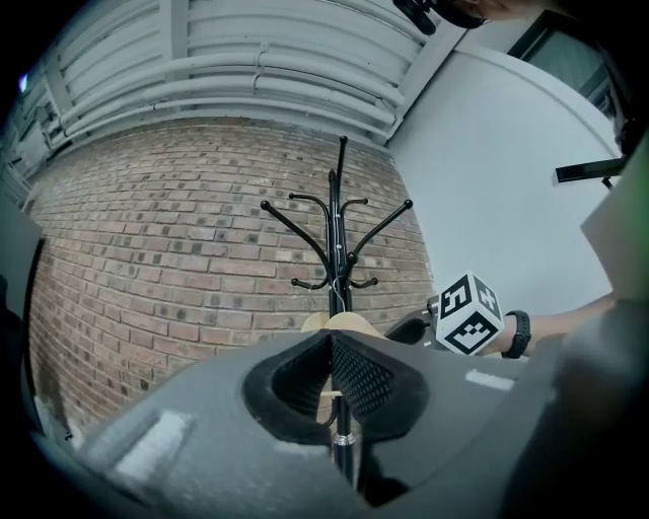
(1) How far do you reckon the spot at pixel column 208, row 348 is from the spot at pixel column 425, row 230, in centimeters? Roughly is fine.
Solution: 117
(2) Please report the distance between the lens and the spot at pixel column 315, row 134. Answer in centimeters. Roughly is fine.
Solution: 90
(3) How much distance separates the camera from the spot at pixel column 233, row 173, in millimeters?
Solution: 595
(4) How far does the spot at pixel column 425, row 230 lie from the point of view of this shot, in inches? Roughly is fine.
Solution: 33
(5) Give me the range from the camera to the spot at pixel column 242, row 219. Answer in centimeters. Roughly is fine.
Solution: 54
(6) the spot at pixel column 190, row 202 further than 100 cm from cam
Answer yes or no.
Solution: No
